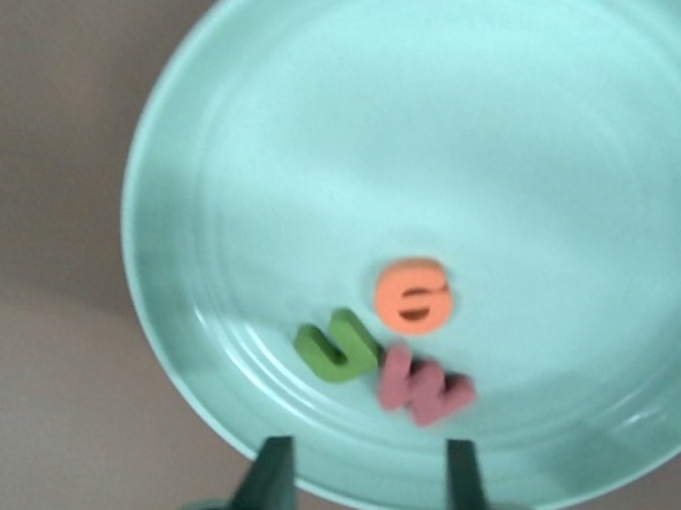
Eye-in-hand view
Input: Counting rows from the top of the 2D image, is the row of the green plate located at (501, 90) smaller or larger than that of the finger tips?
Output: smaller
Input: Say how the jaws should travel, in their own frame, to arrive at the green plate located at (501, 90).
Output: 3.6 cm to the right, 10.2 cm up and 2.8 cm forward
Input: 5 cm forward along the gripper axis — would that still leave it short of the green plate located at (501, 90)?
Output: no
